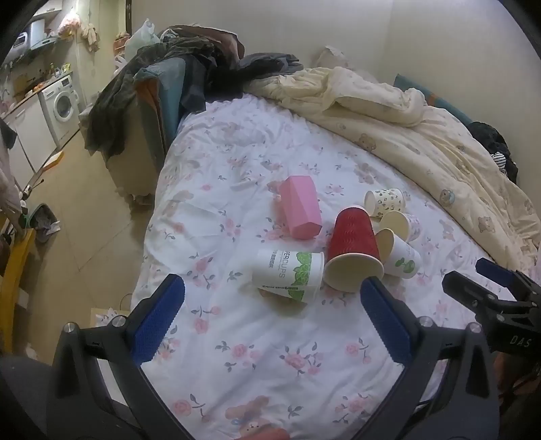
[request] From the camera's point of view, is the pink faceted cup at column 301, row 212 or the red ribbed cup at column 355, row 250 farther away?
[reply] pink faceted cup
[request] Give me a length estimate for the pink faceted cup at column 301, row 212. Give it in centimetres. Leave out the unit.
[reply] 11.2
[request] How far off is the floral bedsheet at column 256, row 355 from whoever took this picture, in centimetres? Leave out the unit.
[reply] 20.6
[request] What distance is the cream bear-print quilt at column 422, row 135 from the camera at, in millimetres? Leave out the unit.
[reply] 598
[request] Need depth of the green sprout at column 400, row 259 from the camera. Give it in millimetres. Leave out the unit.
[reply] 266
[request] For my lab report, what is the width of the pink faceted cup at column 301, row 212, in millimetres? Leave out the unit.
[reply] 61
